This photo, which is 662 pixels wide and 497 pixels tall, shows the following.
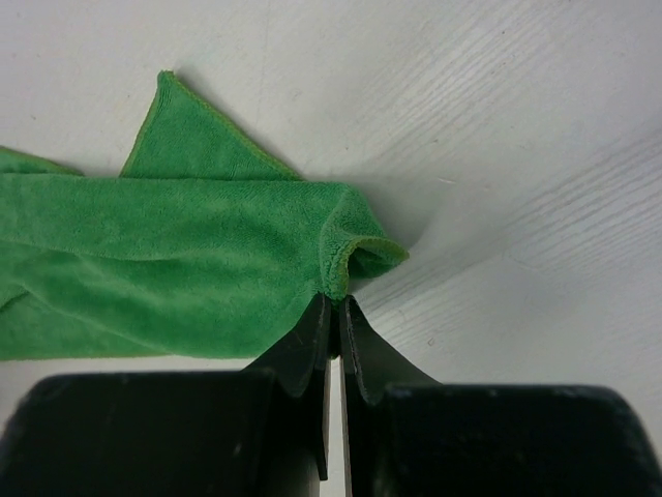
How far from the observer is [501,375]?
0.21 meters

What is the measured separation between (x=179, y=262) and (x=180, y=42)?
0.13m

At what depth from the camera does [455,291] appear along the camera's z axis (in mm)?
208

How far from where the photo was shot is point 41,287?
30.5cm

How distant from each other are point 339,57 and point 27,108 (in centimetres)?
23.8

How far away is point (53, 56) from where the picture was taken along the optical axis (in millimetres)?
264

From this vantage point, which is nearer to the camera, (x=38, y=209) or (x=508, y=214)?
(x=508, y=214)

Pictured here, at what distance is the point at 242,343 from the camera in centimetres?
26.1

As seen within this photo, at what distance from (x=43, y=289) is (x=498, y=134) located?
1.081 ft

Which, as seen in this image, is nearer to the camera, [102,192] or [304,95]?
[304,95]

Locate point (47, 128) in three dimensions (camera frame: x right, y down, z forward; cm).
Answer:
(-20.6, -8.9, 28.3)

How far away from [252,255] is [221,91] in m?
0.09

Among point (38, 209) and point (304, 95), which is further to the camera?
point (38, 209)

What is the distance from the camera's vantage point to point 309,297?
23.3 cm

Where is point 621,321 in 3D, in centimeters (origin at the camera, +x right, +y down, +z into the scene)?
(12.9, 3.0, 18.4)

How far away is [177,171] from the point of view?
0.822 feet

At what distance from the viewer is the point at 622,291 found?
0.594ft

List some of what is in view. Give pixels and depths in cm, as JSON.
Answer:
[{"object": "green towel", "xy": [155, 260], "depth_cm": 26.1}, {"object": "desk", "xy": [516, 155], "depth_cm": 18.2}]
